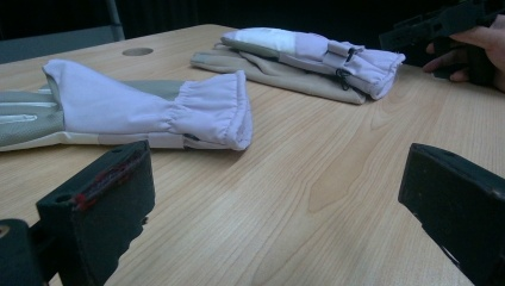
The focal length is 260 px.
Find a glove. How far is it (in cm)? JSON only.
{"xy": [305, 50], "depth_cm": 32.1}
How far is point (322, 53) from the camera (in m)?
0.314
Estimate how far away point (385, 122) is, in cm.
26.1
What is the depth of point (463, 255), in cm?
6.7
